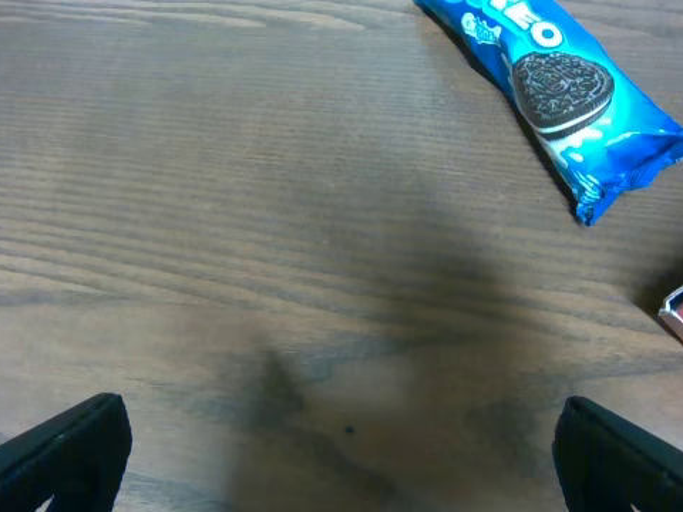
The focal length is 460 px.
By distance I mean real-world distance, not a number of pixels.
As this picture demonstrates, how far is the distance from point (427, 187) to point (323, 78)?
0.090 metres

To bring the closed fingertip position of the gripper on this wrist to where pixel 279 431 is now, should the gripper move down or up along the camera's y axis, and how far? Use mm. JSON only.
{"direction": "down", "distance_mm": 31}

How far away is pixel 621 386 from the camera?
0.169m

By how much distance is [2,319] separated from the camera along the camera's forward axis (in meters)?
0.197

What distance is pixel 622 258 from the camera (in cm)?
19.3

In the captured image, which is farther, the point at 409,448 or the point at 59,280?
the point at 59,280

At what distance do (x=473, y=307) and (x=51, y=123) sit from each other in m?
0.240

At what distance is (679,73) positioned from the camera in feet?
0.785

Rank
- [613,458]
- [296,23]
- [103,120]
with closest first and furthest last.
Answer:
1. [613,458]
2. [103,120]
3. [296,23]

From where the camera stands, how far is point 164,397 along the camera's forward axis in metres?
0.178

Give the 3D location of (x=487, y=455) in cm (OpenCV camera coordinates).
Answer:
(5.1, 7.0, 16.1)

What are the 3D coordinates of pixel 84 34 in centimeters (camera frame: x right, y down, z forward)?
(-16.1, -13.8, 28.5)

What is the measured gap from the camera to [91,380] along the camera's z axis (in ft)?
0.598

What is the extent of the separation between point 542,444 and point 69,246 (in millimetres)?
216

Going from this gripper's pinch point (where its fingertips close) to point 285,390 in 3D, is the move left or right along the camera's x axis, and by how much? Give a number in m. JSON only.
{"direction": "left", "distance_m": 0.020}

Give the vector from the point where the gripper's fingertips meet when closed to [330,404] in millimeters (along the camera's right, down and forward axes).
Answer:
(-2, 22, 78)

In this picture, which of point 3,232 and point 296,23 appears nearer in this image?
point 3,232

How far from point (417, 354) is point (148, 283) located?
0.389 feet

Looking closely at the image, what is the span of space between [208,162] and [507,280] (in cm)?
15.2

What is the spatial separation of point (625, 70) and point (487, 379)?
186 mm

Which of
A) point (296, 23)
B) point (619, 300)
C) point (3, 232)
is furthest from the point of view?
point (296, 23)

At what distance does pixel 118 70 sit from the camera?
267 millimetres

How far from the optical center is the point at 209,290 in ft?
0.648

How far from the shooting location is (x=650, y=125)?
180 millimetres

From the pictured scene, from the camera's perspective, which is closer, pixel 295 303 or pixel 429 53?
pixel 295 303

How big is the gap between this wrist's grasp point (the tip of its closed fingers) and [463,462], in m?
0.088

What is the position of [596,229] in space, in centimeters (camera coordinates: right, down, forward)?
(11.0, -1.1, 20.0)
